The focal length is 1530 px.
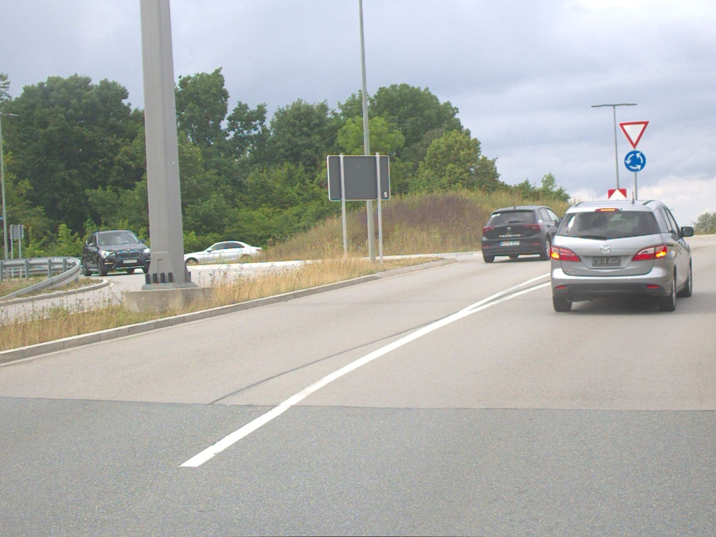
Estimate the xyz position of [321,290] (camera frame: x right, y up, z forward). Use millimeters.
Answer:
(-663, -409, 28336)

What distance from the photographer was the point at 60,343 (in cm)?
1798

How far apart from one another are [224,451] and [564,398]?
12.7 ft

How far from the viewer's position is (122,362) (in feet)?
53.8

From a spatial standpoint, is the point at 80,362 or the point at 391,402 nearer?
the point at 391,402

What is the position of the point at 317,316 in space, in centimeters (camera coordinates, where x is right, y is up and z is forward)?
(-61, -71, 2278)

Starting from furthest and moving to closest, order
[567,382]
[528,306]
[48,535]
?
[528,306] > [567,382] > [48,535]

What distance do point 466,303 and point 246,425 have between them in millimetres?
13780

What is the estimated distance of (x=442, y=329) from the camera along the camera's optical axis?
66.3ft

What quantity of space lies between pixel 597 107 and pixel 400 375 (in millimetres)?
26957

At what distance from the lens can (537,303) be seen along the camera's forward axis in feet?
81.8

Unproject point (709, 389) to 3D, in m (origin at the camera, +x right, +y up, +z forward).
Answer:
(3.13, -1.07, 13.65)

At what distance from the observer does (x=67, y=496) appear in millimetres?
8859

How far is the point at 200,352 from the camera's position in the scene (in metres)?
17.5

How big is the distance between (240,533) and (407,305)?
56.1 ft

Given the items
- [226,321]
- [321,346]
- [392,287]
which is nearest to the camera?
[321,346]

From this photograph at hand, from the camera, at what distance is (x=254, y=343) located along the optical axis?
18728 mm

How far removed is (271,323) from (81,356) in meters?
5.15

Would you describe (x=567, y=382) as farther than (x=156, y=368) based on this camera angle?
No

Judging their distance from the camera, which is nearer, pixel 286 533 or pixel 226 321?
pixel 286 533

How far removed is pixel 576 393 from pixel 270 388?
278cm

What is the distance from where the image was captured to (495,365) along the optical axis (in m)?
15.7

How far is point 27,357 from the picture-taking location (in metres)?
16.5
